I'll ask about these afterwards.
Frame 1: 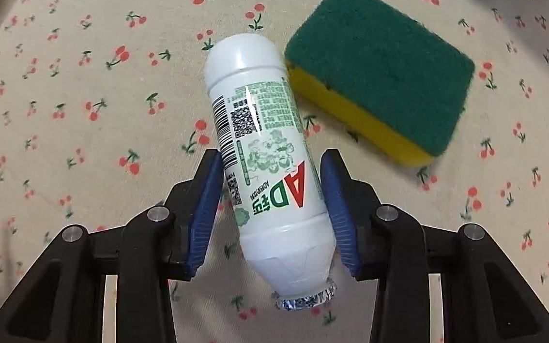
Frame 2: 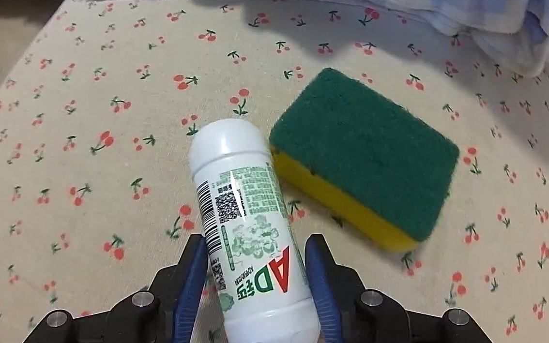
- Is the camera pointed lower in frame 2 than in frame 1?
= no
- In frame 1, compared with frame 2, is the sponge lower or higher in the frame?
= higher
